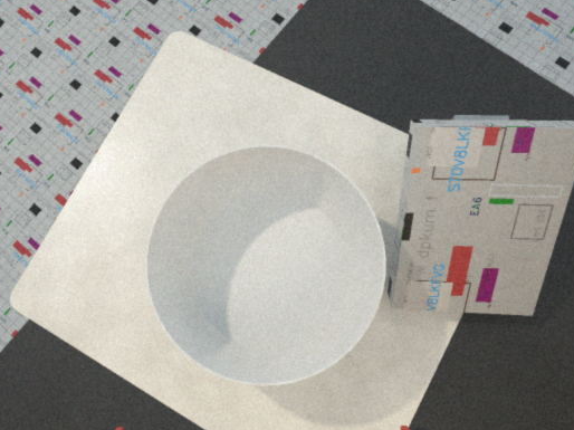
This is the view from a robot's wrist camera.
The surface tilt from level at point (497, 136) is 36 deg.
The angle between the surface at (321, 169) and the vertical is 2 deg.
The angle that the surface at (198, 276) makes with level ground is 0 deg.
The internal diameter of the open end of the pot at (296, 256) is 21.7cm.
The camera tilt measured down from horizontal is 78 deg.
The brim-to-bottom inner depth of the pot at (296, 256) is 9.9cm.
